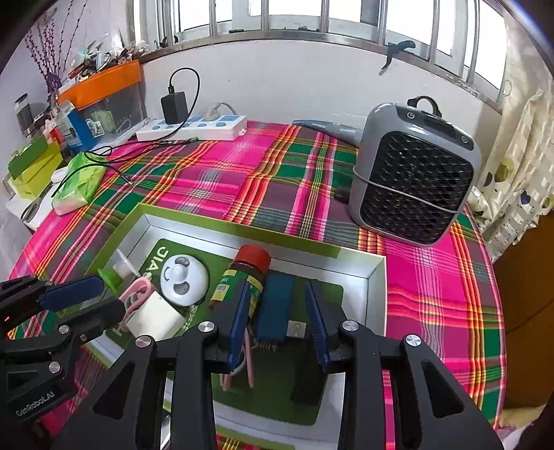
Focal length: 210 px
Operator: Tell me: the dark blue USB stick seen at column 274, row 308 or pixel column 139, row 239, which is nearer the camera?
Robot: Closer: the dark blue USB stick seen at column 274, row 308
Operator: Tell me: the grey fan heater seen at column 412, row 173 or pixel column 154, row 343, which is nearer the camera?
Robot: Closer: pixel column 154, row 343
Operator: Tell me: pixel column 411, row 336 or pixel column 359, row 321, which is nearer the camera?
Robot: Closer: pixel column 411, row 336
Operator: Tell me: pixel column 252, row 392 or pixel column 169, row 341, which is nearer the camera?
Robot: Closer: pixel column 169, row 341
